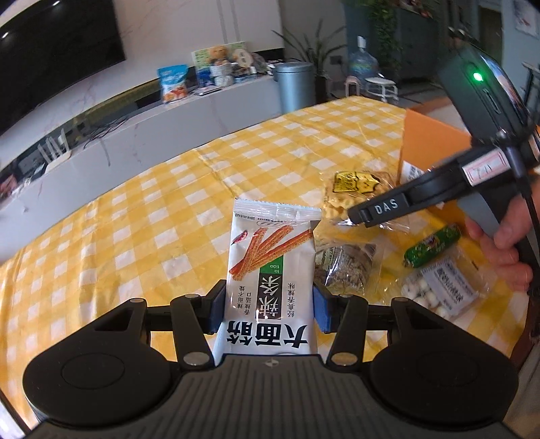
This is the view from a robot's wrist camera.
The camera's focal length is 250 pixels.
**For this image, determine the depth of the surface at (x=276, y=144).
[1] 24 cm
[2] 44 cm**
2

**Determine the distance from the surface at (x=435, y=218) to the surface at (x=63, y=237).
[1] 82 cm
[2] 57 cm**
2

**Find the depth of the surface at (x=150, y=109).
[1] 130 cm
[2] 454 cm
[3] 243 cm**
1

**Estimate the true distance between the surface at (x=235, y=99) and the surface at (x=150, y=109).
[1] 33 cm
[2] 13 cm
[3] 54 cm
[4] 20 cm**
3

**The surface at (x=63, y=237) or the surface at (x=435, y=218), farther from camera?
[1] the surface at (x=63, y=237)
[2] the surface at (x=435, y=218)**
1

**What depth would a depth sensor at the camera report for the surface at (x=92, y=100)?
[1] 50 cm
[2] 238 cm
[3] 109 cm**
3

